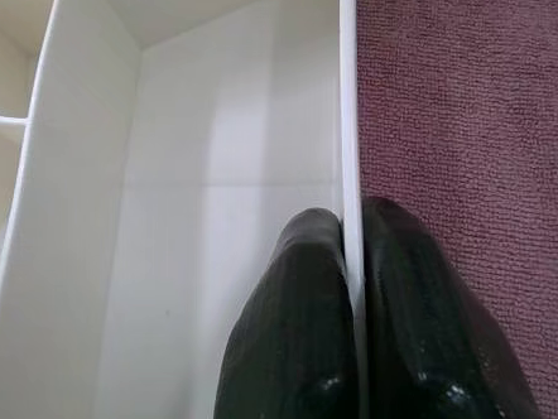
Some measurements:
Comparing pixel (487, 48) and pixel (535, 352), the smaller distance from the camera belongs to pixel (535, 352).
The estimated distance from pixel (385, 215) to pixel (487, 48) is eight centimetres.
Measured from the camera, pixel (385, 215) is eight centimetres away.
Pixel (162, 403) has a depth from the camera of twelve centimetres.
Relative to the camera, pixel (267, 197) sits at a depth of fourteen centimetres.
